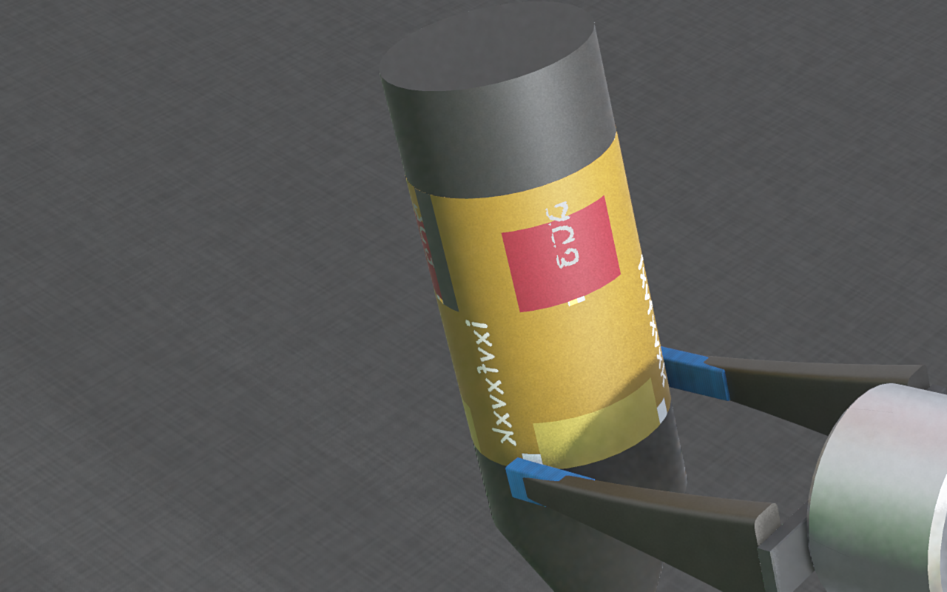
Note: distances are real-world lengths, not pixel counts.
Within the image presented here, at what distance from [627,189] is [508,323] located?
0.064 meters

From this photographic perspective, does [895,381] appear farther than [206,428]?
No

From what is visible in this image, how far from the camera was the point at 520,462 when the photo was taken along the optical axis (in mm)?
790

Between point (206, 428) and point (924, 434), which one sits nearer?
point (924, 434)

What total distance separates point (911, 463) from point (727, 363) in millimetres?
138

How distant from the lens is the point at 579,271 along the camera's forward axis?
0.760 metres

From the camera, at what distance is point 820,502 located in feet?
2.319

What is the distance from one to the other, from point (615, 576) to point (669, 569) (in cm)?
47.6

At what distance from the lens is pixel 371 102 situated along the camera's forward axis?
5.548 feet

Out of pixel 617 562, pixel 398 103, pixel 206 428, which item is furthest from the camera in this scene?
pixel 206 428

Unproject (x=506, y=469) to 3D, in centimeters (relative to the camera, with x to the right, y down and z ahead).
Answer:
(1.2, 6.2, 79.0)

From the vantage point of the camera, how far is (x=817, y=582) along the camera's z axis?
1292 millimetres

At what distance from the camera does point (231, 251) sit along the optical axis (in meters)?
1.520

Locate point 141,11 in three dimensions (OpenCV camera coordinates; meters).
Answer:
(-0.268, -0.230, 1.780)

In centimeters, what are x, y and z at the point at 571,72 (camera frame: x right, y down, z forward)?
(3.3, -7.4, 73.6)

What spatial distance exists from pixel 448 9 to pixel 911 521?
1.184 meters

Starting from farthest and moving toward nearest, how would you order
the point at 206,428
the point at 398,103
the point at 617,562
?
the point at 206,428 → the point at 617,562 → the point at 398,103

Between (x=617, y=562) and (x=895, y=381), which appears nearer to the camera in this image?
(x=895, y=381)

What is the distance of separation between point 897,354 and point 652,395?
71.3cm

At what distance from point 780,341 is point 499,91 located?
78.5 cm

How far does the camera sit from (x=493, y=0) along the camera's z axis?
1835 mm

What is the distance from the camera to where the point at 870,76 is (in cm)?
177.5

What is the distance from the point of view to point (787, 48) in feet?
5.914
